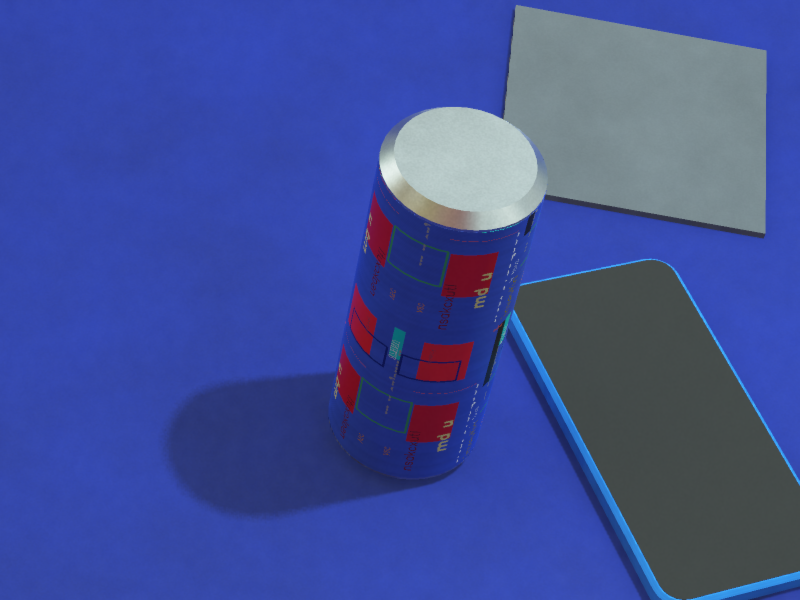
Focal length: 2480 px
please estimate depth for the spot at pixel (414, 331) Answer: approximately 78.8 centimeters
From this vantage point, how far off is the spot at pixel (345, 396)? Answer: approximately 83.3 centimeters
Tell me: the can at (434, 289) or the spot at pixel (596, 303), which is nearer the camera? Answer: the can at (434, 289)
